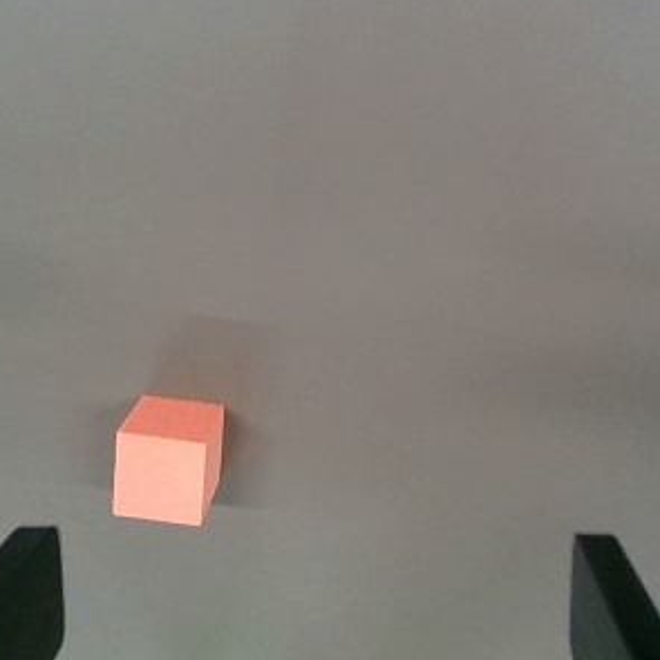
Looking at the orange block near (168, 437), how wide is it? It's about 7.1 centimetres across.
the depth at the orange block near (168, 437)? That's 57.3 centimetres.
